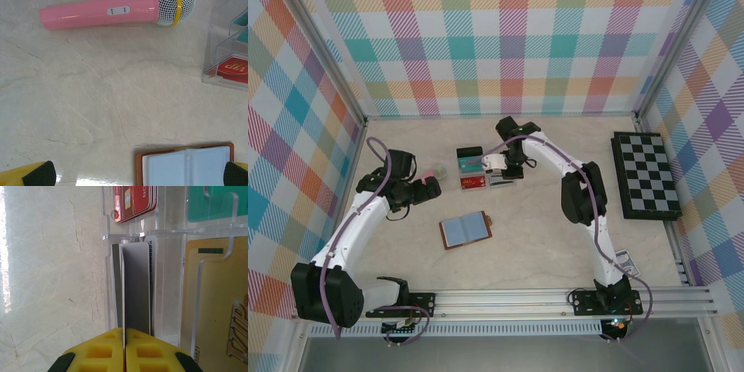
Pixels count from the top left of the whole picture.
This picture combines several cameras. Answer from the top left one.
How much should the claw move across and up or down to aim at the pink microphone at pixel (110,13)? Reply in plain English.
Before approaching the pink microphone at pixel (110,13), the arm must first move 0.032 m to the left and 0.081 m up.

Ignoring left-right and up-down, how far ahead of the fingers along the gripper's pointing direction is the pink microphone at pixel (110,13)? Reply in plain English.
Looking down the gripper's axis, the fingertips are behind the pink microphone at pixel (110,13) by 0.151 m.

